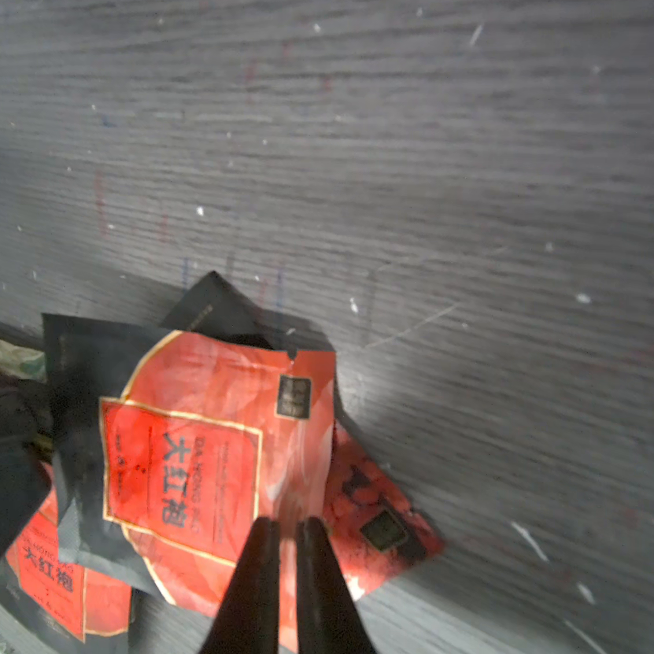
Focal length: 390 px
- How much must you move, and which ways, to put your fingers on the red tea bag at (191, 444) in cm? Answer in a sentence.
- The end effector reaches the red tea bag at (191, 444) with its fingertips after moving 2.8 cm to the left, 1.5 cm up and 1.2 cm forward.
